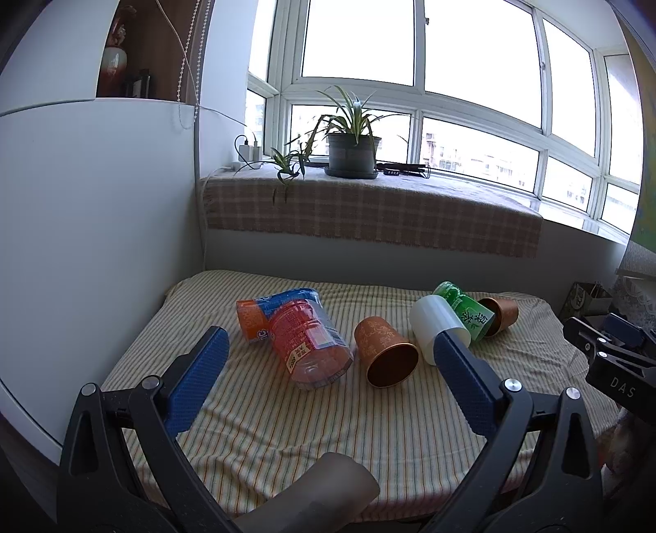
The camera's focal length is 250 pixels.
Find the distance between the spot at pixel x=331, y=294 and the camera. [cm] 47.5 cm
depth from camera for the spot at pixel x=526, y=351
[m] 0.316 m
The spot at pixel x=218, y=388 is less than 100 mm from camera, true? No
